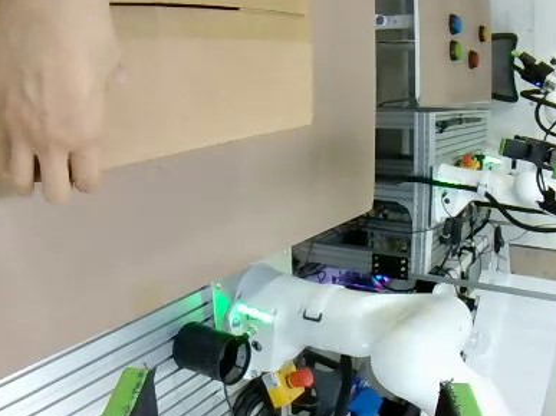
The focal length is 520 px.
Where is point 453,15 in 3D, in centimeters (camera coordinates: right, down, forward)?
(66.1, -74.4, 182.2)

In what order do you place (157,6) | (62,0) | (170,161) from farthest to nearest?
(170,161), (157,6), (62,0)

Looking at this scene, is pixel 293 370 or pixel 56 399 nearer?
pixel 56 399

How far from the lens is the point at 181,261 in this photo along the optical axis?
60.6cm

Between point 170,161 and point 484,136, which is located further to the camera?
point 484,136

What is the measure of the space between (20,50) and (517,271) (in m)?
2.56

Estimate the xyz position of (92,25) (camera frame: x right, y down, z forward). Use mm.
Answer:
(-111, -112, 289)

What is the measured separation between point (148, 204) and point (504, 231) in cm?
249.9

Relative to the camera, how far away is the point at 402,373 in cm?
68.6

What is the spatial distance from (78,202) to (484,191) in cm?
150.7

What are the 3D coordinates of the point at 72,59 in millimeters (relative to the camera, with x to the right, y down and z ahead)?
(-124, -93, 293)

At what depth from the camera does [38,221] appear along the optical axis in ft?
1.46

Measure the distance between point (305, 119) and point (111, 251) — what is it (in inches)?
10.42

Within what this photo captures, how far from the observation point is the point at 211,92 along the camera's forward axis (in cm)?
47.0

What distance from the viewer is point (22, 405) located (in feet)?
1.87

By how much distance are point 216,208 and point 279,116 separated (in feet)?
0.51

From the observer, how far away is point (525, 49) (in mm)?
2647

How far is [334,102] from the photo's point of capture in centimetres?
86.0

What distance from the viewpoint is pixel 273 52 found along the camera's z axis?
54.2 centimetres

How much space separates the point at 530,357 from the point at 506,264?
859 mm

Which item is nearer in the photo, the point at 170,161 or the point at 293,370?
the point at 170,161

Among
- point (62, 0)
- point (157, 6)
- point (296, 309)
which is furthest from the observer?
point (296, 309)

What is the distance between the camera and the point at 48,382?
0.60 meters
